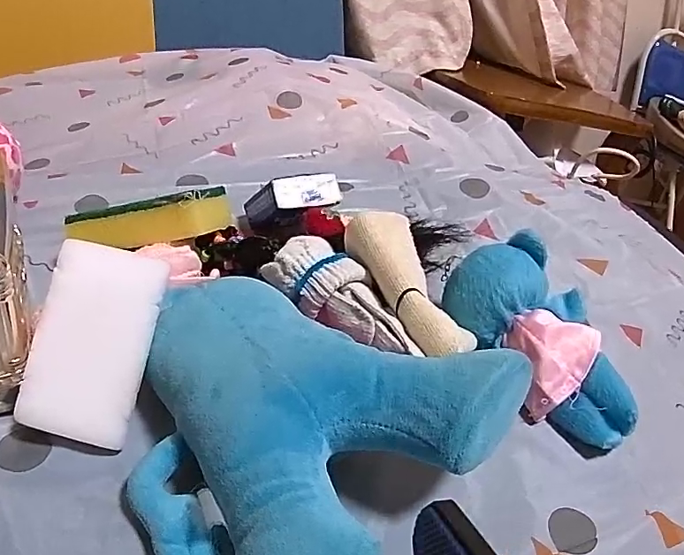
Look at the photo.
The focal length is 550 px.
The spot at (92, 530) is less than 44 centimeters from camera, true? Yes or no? Yes.
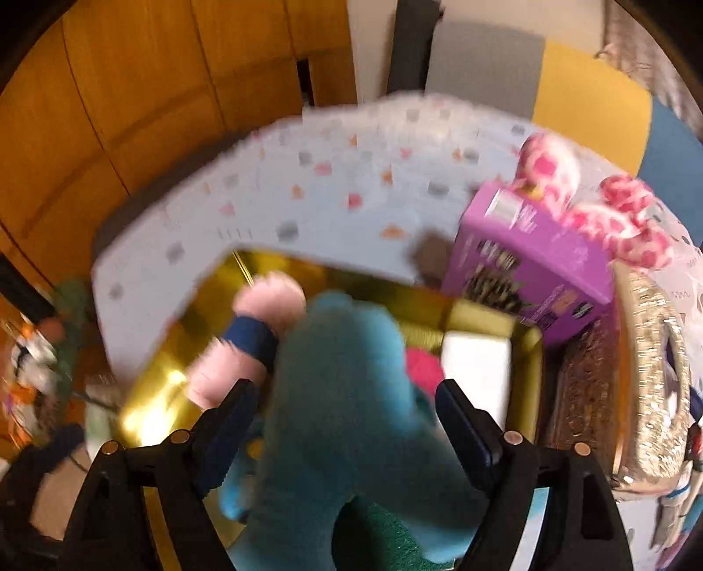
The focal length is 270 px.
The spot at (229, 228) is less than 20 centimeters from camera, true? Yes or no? No.
